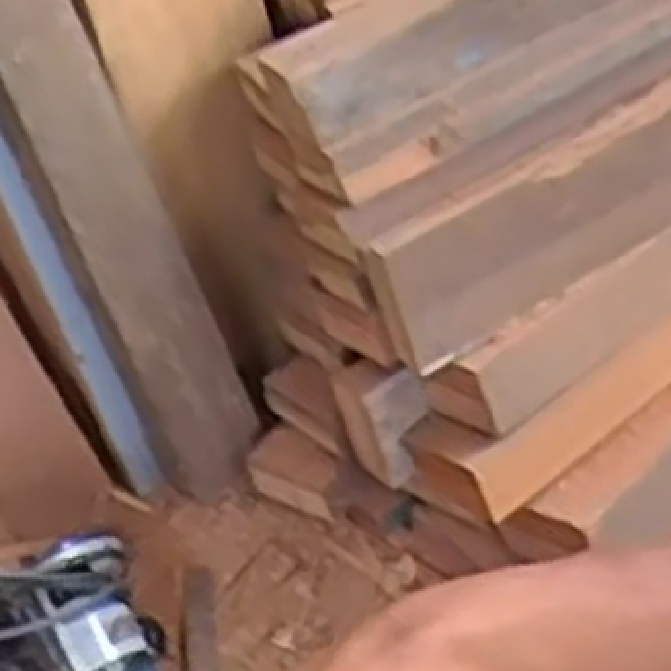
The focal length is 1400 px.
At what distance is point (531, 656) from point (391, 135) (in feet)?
2.959

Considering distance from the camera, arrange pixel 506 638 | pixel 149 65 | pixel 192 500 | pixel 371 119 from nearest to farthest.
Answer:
1. pixel 506 638
2. pixel 371 119
3. pixel 149 65
4. pixel 192 500

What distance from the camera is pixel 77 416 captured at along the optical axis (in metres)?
1.534

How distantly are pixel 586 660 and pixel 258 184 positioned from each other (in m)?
1.140

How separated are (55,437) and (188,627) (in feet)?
0.825

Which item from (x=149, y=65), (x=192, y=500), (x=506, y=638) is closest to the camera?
(x=506, y=638)

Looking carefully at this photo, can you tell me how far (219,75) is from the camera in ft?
4.634

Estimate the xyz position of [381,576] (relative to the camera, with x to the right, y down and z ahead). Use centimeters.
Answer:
(4.7, 24.4, 144.5)

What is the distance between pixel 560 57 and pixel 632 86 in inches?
3.09

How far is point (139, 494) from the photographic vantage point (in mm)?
1554

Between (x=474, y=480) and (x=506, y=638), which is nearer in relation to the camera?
(x=506, y=638)

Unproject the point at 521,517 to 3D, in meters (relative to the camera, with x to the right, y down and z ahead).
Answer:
(0.170, 0.165, 1.283)

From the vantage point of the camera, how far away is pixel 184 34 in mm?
1394

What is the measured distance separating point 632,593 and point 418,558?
1.102m

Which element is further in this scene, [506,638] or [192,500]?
[192,500]

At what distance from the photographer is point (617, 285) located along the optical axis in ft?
4.307

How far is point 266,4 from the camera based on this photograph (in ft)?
4.893

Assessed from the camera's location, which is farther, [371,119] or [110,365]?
[110,365]

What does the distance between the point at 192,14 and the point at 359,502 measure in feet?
1.706

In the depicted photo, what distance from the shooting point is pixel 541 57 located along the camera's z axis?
1.236m

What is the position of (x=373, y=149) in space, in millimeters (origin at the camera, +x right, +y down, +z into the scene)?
(33, -162, 1208)

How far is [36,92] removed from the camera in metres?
1.260

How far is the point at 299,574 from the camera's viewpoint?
149.9 cm
